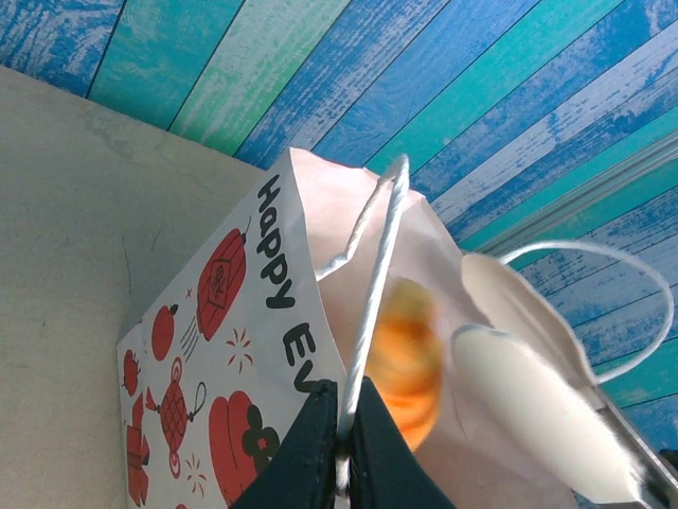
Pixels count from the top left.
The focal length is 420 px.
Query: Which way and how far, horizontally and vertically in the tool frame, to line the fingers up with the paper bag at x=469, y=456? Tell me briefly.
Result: Go 0.077 m right and 0.148 m down.
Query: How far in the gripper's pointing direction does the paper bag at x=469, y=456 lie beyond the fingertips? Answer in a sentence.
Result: Ignoring sideways offset, the paper bag at x=469, y=456 is ahead of the fingertips along the tool axis by 0.096 m.
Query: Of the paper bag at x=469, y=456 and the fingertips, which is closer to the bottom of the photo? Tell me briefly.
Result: The paper bag at x=469, y=456 is closer to the bottom edge than the fingertips.
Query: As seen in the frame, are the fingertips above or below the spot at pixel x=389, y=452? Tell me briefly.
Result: In the frame, the fingertips are above the spot at pixel x=389, y=452.
